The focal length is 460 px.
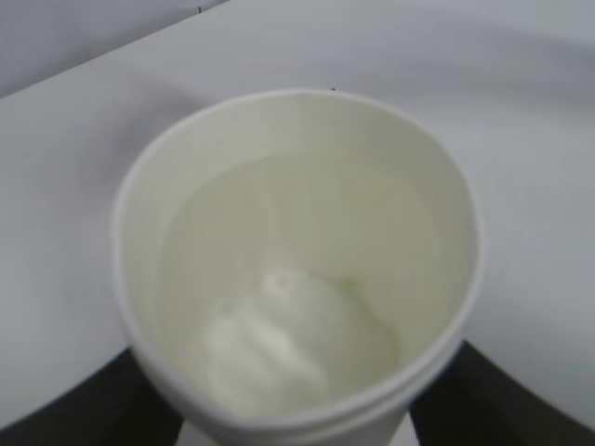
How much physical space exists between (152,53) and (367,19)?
0.661ft

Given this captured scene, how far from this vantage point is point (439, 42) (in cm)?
39.6

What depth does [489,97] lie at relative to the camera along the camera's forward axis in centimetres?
32.3

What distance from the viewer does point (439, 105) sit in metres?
0.314

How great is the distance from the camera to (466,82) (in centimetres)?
34.0

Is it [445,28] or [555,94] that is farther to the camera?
[445,28]

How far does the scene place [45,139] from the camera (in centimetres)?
29.2

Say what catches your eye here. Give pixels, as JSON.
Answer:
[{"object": "cup", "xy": [297, 409]}]

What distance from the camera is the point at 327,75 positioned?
350 mm

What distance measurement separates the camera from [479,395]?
8.0 centimetres

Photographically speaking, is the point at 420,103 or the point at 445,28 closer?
the point at 420,103

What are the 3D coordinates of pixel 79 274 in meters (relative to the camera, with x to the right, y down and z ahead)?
(-0.099, 0.030, 0.210)

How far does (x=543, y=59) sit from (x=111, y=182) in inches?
13.29

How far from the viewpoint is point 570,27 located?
418 mm

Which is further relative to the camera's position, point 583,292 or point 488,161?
point 488,161

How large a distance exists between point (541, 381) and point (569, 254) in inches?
2.82

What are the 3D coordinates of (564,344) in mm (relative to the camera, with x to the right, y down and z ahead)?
(102, 52, 176)

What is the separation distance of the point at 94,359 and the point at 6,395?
0.103ft
